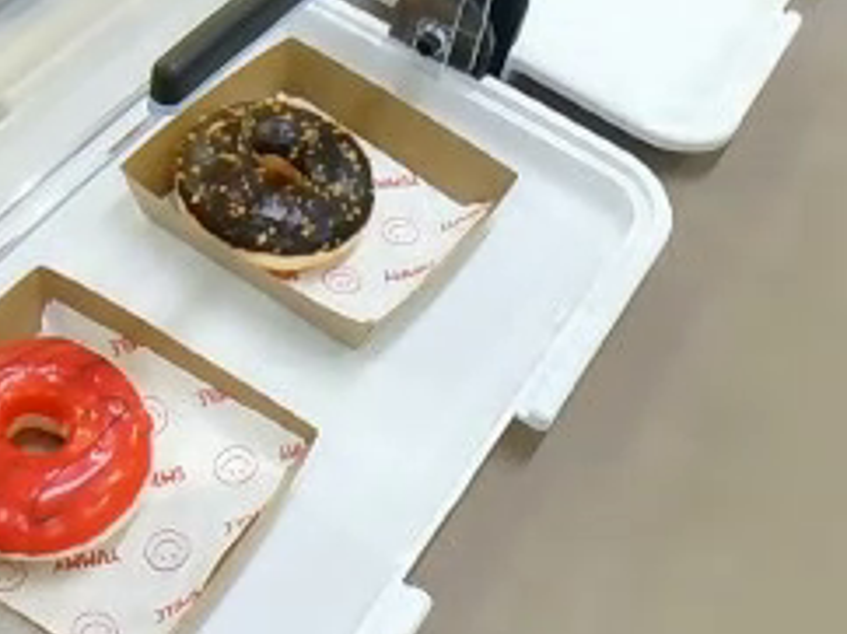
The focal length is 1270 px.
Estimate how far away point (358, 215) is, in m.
0.57
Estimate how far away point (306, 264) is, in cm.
54.8
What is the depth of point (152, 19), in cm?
38.0
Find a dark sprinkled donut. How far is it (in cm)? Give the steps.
Location: (274, 180)
Endpoints: (191, 133), (361, 224)
Size in the image = sqrt((361 - 191)^2 + (224 - 133)^2) = 193 px
True size: about 8.9 cm
Depth = focal length * true size / size in the image = 1270 * 8.9 / 193 = 58.6 cm
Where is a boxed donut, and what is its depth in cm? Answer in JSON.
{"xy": [435, 190], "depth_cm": 61.2}
